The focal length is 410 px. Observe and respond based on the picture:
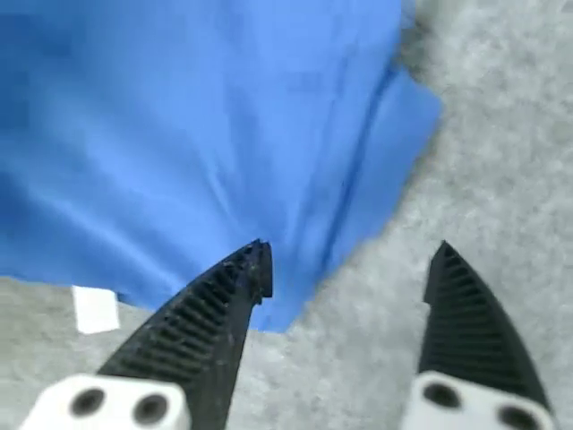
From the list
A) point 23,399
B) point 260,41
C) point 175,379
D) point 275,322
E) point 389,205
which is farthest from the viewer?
point 23,399

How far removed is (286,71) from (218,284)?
0.268ft

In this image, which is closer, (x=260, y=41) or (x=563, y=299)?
(x=260, y=41)

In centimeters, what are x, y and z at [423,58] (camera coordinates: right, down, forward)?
(5.0, -5.3, 14.4)

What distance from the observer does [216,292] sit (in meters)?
0.11

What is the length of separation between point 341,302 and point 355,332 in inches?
0.73

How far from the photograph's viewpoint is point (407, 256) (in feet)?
0.57

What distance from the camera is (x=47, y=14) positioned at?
0.14m

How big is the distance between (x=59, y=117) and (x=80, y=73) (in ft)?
0.07

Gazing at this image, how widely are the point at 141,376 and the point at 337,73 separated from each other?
116mm

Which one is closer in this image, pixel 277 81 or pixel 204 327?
pixel 204 327

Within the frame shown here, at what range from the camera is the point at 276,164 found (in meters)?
0.16

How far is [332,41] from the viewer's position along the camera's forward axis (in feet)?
0.47

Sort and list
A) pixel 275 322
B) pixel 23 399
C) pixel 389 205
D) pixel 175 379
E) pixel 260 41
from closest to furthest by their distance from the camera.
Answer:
pixel 175 379, pixel 260 41, pixel 389 205, pixel 275 322, pixel 23 399

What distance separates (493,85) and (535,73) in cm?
1.5

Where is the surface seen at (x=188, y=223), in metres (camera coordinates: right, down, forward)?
(-0.040, 0.006, 0.172)

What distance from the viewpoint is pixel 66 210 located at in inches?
6.80

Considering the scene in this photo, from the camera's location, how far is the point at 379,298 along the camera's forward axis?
0.18 metres

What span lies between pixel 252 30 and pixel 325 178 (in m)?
0.06

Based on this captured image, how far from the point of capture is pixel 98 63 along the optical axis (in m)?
0.15

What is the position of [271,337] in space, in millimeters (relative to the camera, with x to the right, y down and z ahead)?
(-5, 61, 194)

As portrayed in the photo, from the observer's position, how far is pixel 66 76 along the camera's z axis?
0.15 m
